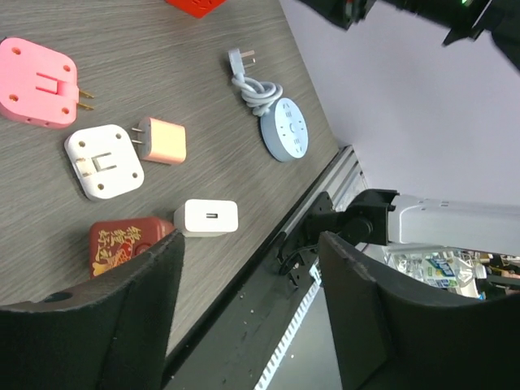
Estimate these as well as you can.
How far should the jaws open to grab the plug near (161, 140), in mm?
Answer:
50
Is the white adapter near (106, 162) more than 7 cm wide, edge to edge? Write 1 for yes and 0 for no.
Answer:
0
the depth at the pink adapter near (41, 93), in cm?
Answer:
26
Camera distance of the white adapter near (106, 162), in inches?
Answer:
11
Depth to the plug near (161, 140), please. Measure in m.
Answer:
0.33
